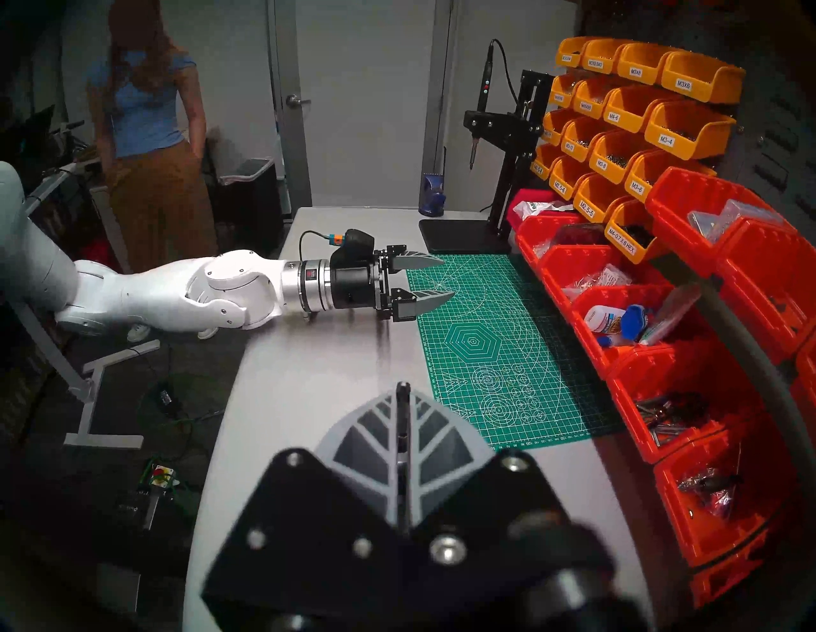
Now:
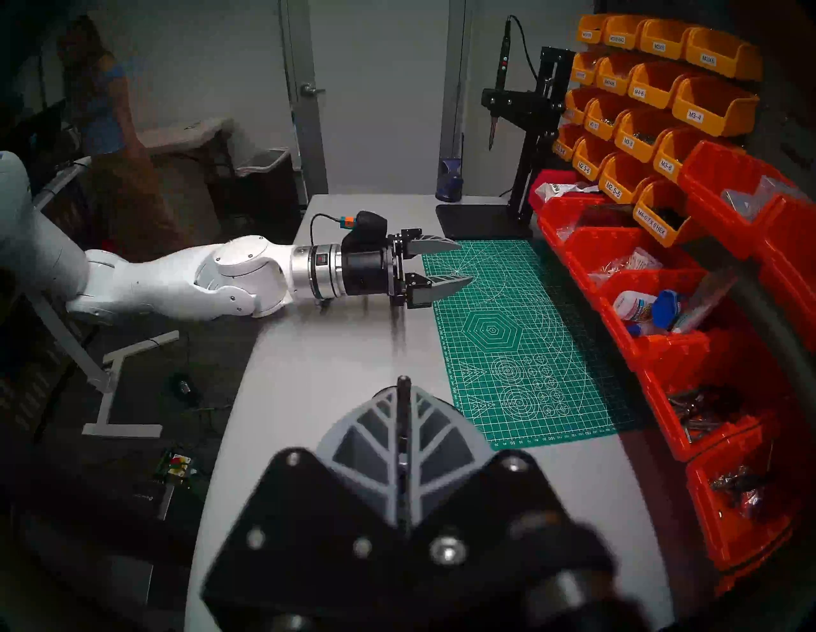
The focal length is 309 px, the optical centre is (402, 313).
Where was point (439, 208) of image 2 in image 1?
[422, 223]
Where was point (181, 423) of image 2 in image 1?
[162, 434]
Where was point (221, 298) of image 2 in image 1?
[212, 311]
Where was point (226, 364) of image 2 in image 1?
[207, 375]
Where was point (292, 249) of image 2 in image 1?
[282, 264]
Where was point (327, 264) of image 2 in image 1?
[316, 279]
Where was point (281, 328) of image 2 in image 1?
[269, 340]
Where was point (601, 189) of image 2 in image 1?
[575, 208]
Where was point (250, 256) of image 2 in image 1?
[241, 271]
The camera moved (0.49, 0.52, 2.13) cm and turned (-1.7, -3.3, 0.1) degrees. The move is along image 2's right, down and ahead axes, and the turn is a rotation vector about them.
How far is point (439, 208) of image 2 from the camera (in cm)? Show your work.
Match in image 1: (422, 223)
Lens distortion: small
Corrected for the turn = (422, 223) rotated by (1.7, 3.3, -0.1) degrees = (440, 212)
Shift in y = 212 - 208 = 4 px, too small to triangulate
Depth ≈ 75.2 cm
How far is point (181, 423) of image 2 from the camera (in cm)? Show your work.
Match in image 1: (162, 434)
Lens distortion: too large to triangulate
Depth ≈ 123.8 cm
